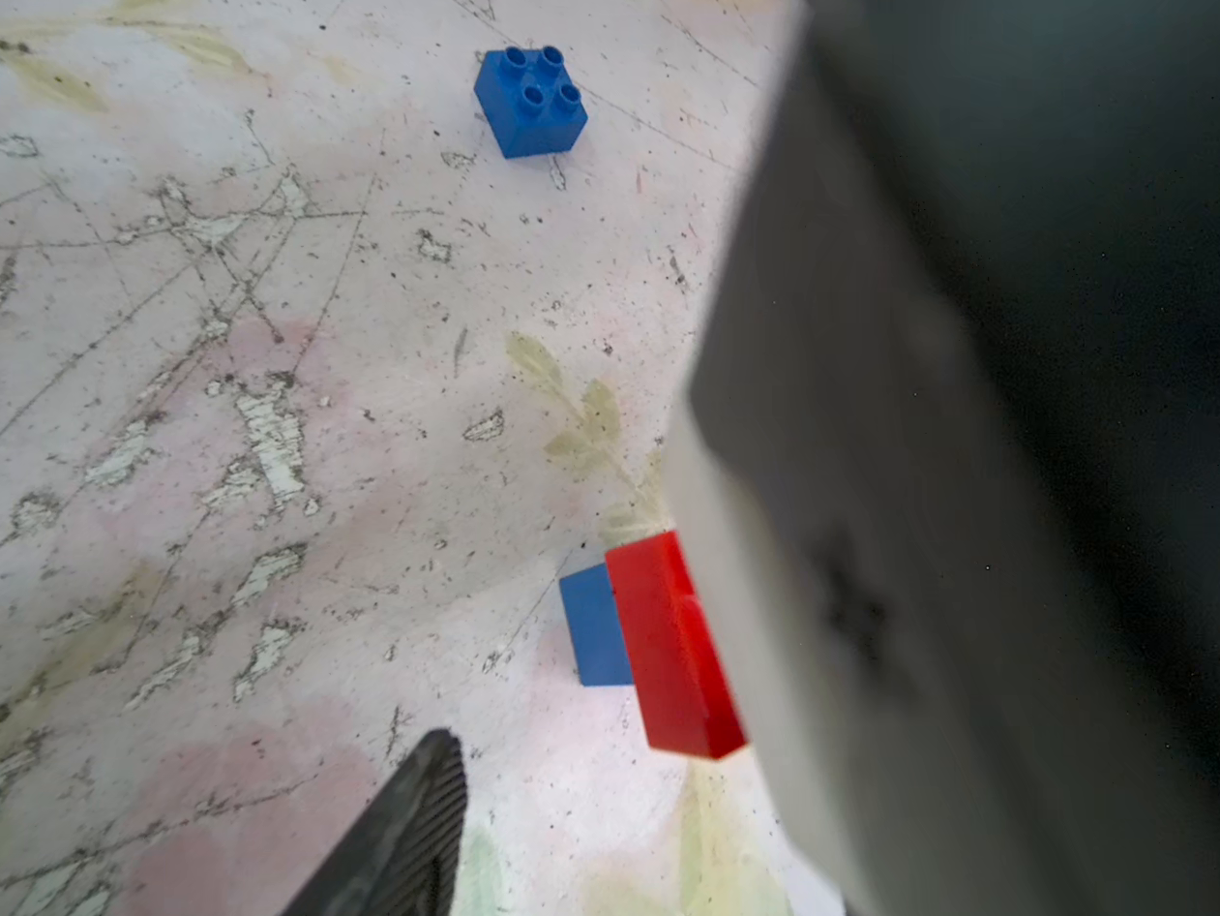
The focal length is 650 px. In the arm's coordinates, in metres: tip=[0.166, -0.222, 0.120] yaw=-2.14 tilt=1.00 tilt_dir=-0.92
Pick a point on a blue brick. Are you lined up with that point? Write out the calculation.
Blue brick: at (528, 96)
Where the gripper would land if lowered vertically: (465, 743)
Error right in the picture ≈ -0.006 m, ignoring height (the point only appears right of the landing spot because of the viewpoint)
Error up in the picture ≈ 0.204 m
Picture right, in the arm's axes = (cos(yaw), sin(yaw)) = (cos(-2.14), sin(-2.14)) = (-0.539, -0.842)
Picture up, in the arm's axes = (-sin(yaw), cos(yaw)) = (0.842, -0.539)
Move = error right × picture right + error up × picture up = -0.006 × (-0.539, -0.842) + 0.204 × (0.842, -0.539) = (0.175, -0.105) m
Goal = tip + move = (0.166, -0.222) + (0.175, -0.105) = (0.341, -0.327) m
Distance to move = √(0.175² + (-0.105)²) = 0.204 m
Lined up (within 0.02 m)? 0.204 ≥ 0.02, so no
